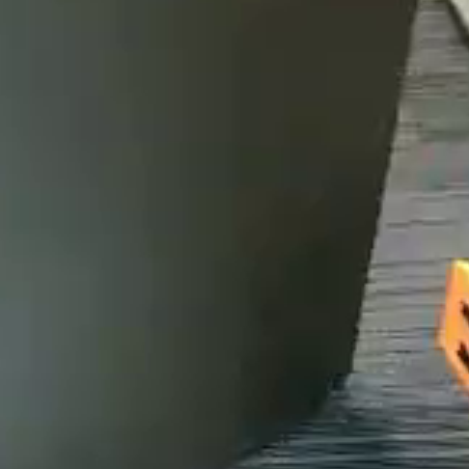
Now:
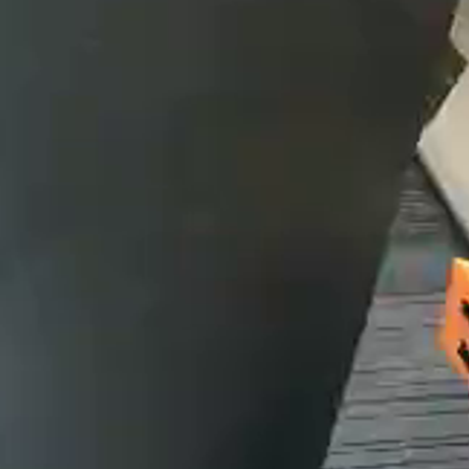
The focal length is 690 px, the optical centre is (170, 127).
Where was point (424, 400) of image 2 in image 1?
out of view
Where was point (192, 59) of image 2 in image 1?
out of view
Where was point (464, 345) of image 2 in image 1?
on the gripper
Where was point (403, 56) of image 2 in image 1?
out of view
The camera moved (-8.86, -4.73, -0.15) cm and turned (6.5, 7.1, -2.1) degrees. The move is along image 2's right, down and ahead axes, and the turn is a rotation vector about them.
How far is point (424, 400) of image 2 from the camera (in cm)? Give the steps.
Same point in image 1: out of view, so can't triangulate
Depth by eye ~ 119.1 cm
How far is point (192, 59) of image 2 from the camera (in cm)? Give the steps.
Same point in image 1: out of view, so can't triangulate
Depth by eye ~ 40.9 cm
